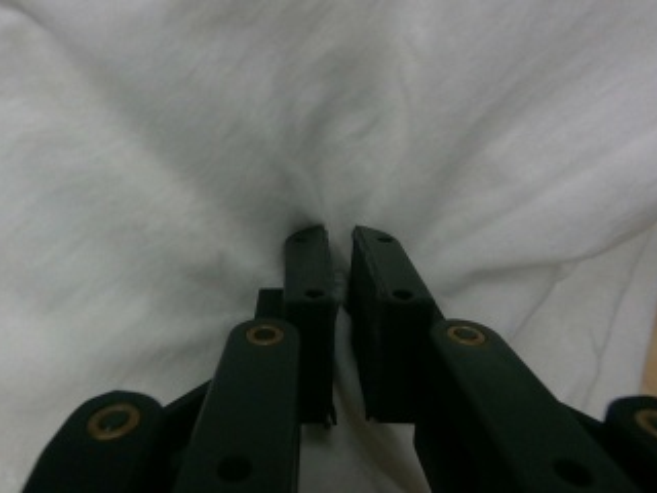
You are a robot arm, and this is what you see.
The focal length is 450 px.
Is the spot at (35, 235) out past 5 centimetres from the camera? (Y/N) Y
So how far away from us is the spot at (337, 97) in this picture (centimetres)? 13.0 centimetres
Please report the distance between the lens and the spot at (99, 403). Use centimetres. 5.8 centimetres
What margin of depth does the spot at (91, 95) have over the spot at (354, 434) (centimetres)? 3.3 centimetres
